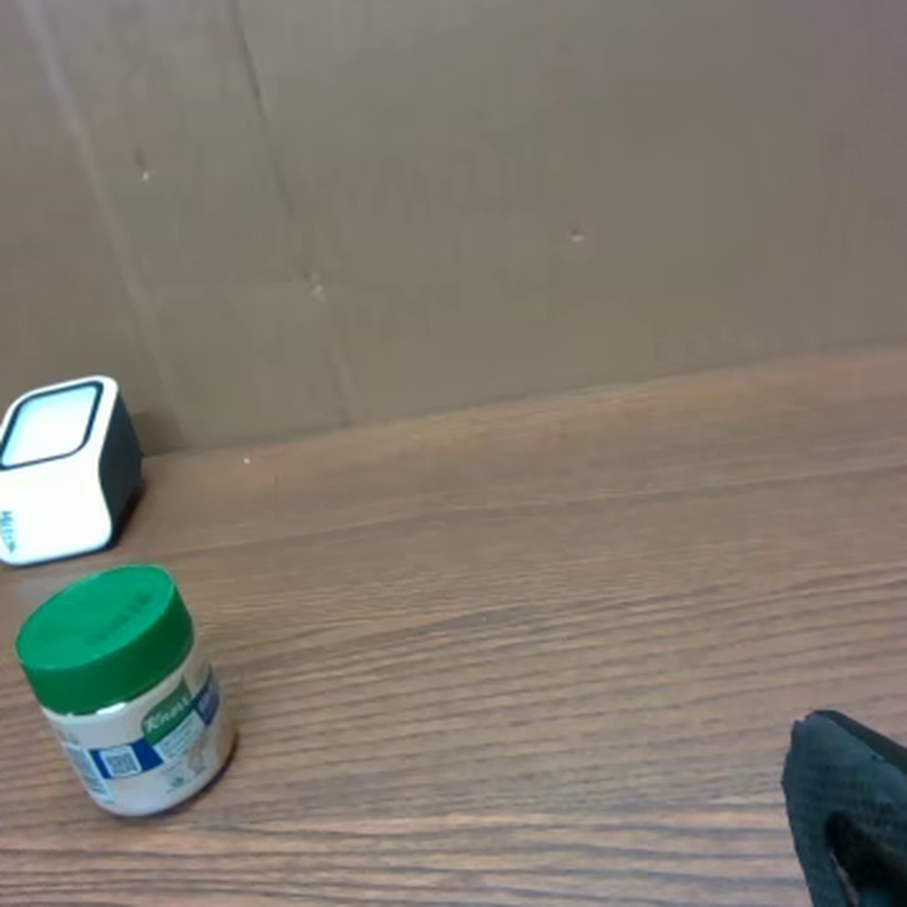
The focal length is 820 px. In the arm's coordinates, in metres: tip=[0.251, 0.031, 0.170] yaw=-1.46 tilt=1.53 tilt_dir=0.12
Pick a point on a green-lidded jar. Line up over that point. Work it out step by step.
Green-lidded jar: at (107, 646)
Spot straight below the gripper: below the image
Gap right in the image ≈ -0.136 m
Gap up in the image ≈ 0.170 m
Image right, in the arm's axes = (cos(yaw), sin(yaw)) = (cos(-1.46), sin(-1.46)) = (0.111, -0.994)
Image up, in the arm's axes = (-sin(yaw), cos(yaw)) = (0.994, 0.111)
Move = gap right · image right + gap up · image up = -0.136 · (0.111, -0.994) + 0.170 · (0.994, 0.111) = (0.154, 0.154) m
Goal = tip + move = (0.251, 0.031) + (0.154, 0.154) = (0.405, 0.185) m
Length of the move = √(0.154² + 0.154²) = 0.218 m
Lined up to begin with (within 0.02 m)? 0.218 ≥ 0.02, so no
